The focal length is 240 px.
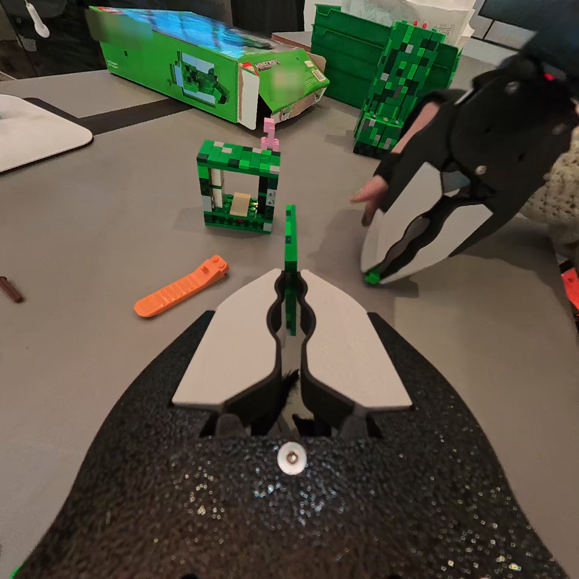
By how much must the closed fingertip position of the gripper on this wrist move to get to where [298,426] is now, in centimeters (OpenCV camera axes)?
(0.5, 9.1, 0.2)

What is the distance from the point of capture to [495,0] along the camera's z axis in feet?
5.559

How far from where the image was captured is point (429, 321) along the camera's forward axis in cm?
21.2

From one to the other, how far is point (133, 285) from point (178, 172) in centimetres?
16.4

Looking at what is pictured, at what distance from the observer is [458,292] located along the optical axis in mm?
241

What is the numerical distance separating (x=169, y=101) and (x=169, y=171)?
0.214 metres

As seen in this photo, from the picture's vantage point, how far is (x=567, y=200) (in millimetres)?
230

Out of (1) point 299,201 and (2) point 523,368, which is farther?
(1) point 299,201

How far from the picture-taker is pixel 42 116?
11.59 inches

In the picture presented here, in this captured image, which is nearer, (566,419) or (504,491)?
(504,491)

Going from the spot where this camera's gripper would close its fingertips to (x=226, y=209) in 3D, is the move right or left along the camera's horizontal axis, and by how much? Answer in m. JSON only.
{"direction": "left", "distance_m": 0.059}

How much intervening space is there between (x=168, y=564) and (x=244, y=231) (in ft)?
0.749

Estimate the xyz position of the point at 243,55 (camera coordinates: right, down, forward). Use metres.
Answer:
(-0.064, -0.327, 0.340)

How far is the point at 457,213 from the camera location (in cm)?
17.7

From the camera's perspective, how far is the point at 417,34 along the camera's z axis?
30.6 centimetres

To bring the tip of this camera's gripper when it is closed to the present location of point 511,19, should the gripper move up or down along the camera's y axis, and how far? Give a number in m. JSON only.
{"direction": "up", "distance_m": 1.901}

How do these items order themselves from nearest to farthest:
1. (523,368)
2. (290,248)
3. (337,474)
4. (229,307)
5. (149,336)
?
(337,474) < (229,307) < (290,248) < (149,336) < (523,368)

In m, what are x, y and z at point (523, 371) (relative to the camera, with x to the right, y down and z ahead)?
(0.190, 0.066, 0.198)

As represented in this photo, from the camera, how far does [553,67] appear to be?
0.121 meters

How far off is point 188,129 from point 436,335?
15.94 inches

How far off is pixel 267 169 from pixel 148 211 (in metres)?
0.127

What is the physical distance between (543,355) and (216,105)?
1.648ft

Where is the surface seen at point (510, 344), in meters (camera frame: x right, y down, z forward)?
(0.193, 0.048, 0.212)

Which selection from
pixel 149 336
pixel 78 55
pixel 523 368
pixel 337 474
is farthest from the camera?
pixel 78 55

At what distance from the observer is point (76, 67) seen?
2077 mm

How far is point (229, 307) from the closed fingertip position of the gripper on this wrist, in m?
0.055
